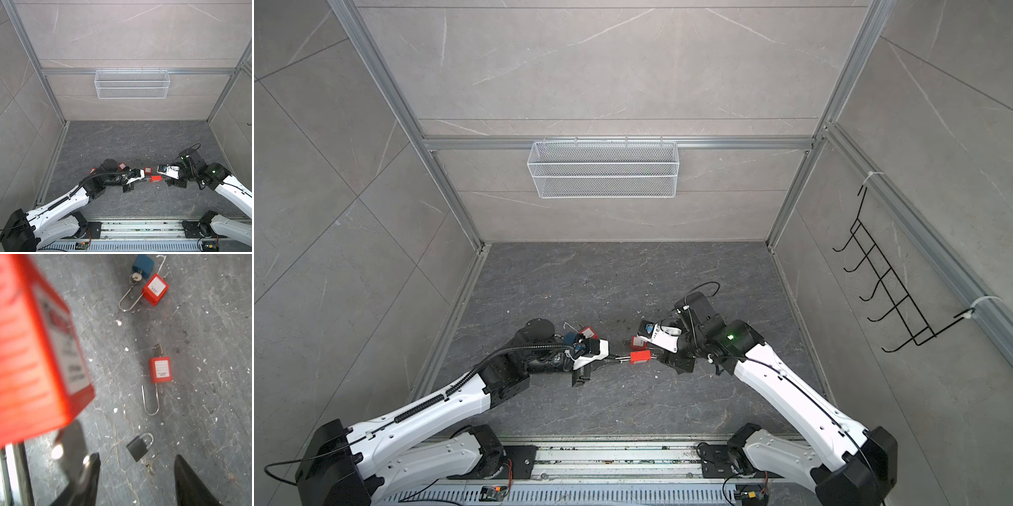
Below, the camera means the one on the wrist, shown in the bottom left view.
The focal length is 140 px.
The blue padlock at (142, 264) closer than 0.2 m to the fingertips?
nope
